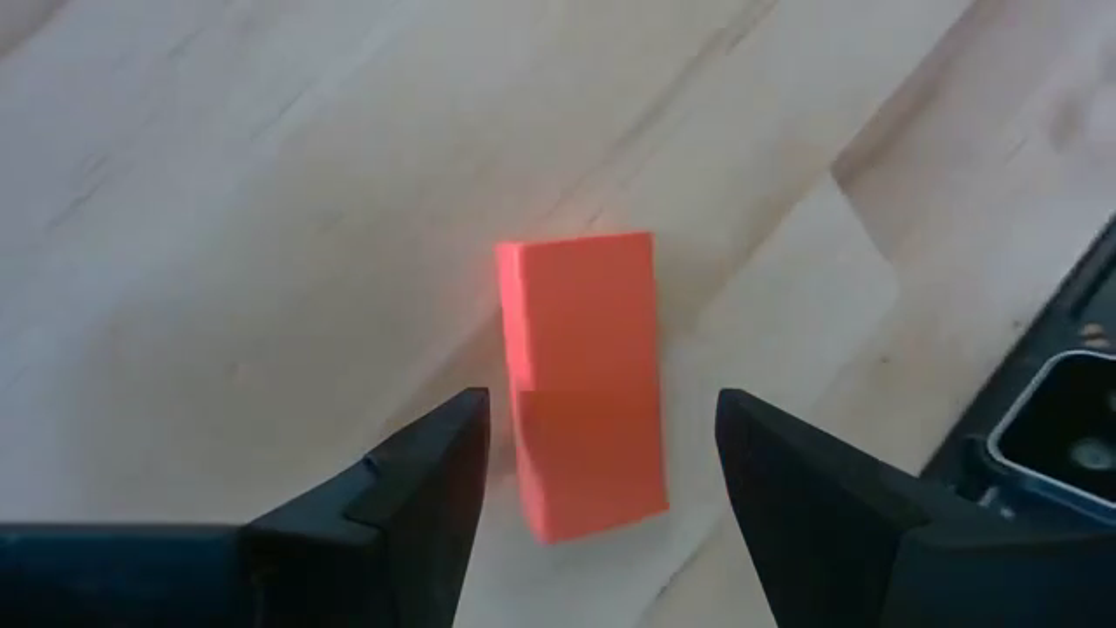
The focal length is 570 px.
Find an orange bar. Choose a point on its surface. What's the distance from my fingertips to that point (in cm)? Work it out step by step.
Where the fingertips would meet: pixel (613, 418), depth ≈ 11.0 cm
Orange bar: pixel (581, 384), depth ≈ 11.2 cm
Forward = object depth - fingertip depth = 11.2 - 11.0 = 0.2 cm
Right of the fingertips ≈ -0.6 cm
Down from the fingertips ≈ -0.6 cm
Straight-line distance = √(forward² + right² + down²) = √(0.2² + (-0.6)² + (-0.6)²) = 0.9 cm
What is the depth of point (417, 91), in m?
0.107
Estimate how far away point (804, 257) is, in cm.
14.6
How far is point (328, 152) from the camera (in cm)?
10.3
